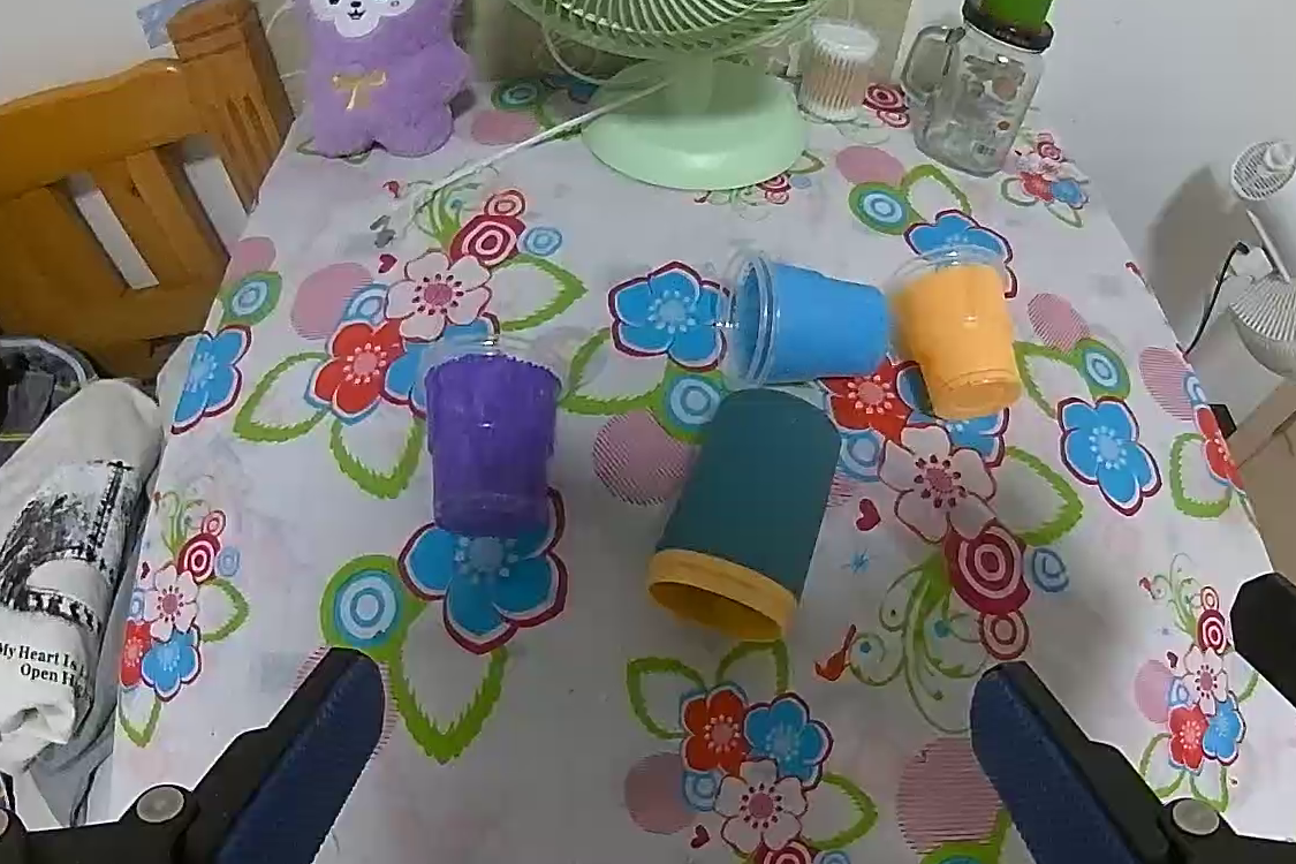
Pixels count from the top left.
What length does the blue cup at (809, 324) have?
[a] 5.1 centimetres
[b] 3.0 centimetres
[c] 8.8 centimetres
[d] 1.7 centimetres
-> [c]
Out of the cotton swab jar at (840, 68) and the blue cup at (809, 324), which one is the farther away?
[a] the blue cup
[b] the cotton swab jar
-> [b]
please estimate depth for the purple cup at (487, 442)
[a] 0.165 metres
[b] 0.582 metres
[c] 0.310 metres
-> [c]
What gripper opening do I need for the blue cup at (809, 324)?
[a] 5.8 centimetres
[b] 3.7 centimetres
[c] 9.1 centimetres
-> [a]
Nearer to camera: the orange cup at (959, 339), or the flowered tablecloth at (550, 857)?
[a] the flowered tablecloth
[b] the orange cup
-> [a]
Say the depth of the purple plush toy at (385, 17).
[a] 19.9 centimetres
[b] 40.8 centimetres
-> [b]
